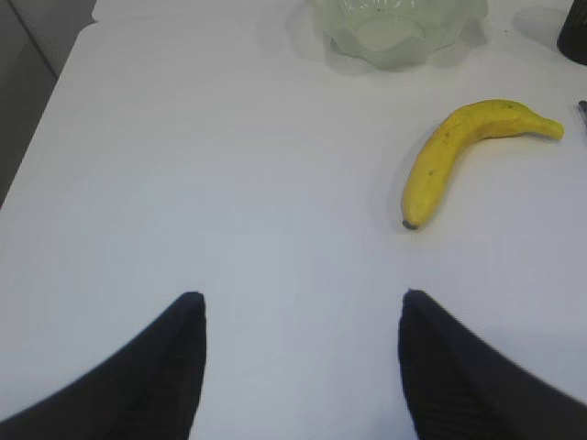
How close are the fingertips to the banana at [459, 151], distance-wise? No need to be exact. Spell it out.
Answer:
Thirty-five centimetres.
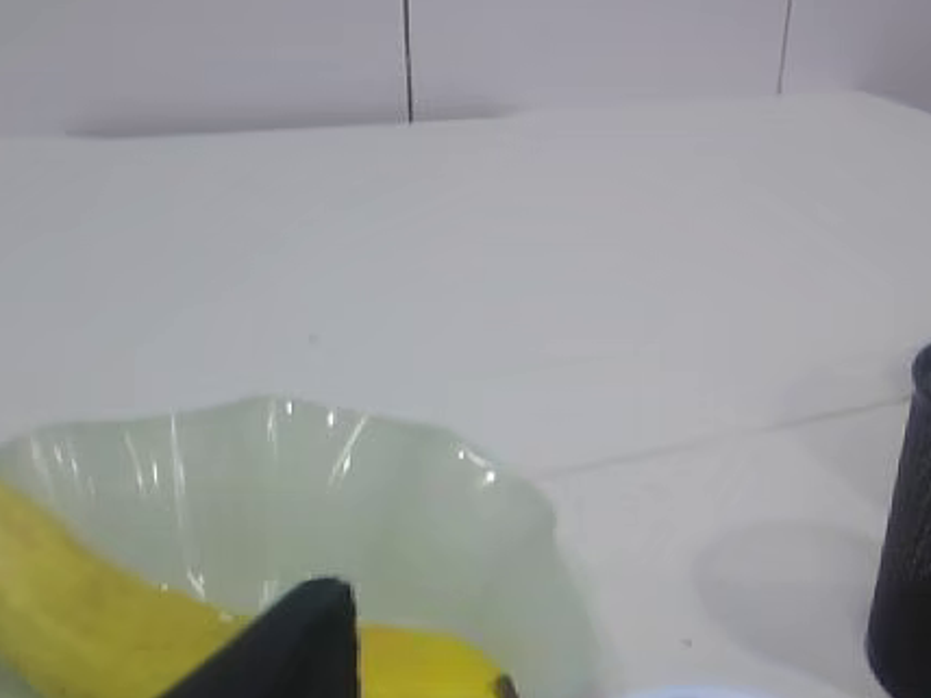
How close are the fingertips to the plate at [483, 516], distance-wise? No need to be exact. Spell it out.
Answer:
Twenty-three centimetres.
